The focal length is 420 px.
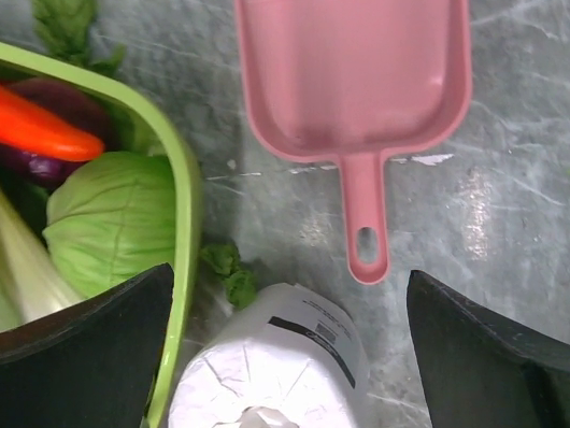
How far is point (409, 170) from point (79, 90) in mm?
222

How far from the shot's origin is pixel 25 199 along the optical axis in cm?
29.9

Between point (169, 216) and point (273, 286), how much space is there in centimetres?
9.7

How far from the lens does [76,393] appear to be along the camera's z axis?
90 millimetres

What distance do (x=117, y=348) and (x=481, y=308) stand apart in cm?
9.3

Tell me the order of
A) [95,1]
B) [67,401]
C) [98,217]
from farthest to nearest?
1. [95,1]
2. [98,217]
3. [67,401]

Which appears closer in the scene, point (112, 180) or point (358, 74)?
point (112, 180)

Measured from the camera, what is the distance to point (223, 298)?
32.9 cm

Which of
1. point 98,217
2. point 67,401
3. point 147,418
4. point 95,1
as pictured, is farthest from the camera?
point 95,1

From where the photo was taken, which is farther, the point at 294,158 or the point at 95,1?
the point at 95,1

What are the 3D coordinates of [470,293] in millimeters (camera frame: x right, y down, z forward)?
(133, 57, 293)

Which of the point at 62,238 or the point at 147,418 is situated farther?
the point at 147,418

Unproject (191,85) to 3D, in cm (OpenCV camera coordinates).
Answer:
(-6.6, -9.1, 30.5)

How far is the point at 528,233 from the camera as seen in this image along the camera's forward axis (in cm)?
27.9

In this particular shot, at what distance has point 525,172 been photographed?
0.273m

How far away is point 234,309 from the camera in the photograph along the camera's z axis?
1.076 ft

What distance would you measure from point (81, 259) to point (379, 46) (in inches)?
8.81

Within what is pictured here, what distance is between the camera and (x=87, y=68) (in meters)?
0.296

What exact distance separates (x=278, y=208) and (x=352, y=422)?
0.154m

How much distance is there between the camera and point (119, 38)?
309mm

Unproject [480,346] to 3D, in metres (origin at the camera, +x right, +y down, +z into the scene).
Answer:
(0.039, 0.027, 0.082)

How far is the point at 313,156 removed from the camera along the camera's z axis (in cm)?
26.6

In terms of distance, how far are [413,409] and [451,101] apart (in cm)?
22.9
